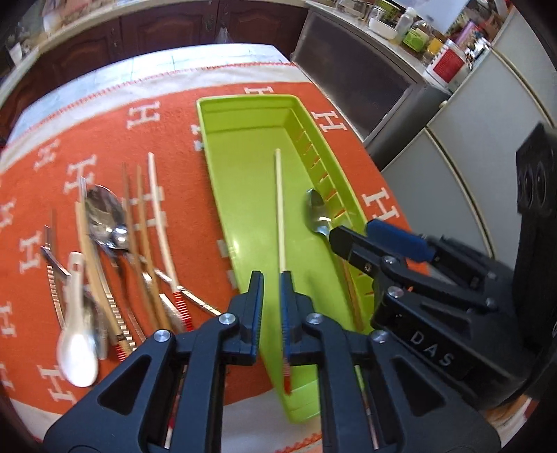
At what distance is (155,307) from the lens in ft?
0.463

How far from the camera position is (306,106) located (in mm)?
298

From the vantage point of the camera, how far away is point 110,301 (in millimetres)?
134

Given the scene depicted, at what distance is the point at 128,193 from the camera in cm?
18.0

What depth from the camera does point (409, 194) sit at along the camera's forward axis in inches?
21.55

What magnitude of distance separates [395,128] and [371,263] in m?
0.601

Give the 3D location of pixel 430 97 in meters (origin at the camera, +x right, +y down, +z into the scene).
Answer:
(0.427, -0.328, 0.391)

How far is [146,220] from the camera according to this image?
6.88 inches

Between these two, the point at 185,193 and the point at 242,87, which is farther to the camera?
the point at 242,87

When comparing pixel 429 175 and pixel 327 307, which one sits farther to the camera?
pixel 429 175

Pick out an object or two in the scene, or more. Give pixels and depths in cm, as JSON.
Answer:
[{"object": "green tray", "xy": [244, 105], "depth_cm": 21.3}, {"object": "orange cloth", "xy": [104, 139], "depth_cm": 19.6}, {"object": "utensils", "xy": [115, 244], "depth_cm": 15.1}]

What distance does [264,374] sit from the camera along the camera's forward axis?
14.5cm

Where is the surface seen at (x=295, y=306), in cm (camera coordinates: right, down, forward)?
(1.0, 3.7, 8.6)

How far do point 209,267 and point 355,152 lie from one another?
0.241 metres

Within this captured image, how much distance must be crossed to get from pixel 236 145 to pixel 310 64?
0.762 meters

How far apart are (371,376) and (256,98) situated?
25.1 cm

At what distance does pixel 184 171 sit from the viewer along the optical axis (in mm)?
205

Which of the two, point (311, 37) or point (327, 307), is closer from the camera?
point (327, 307)
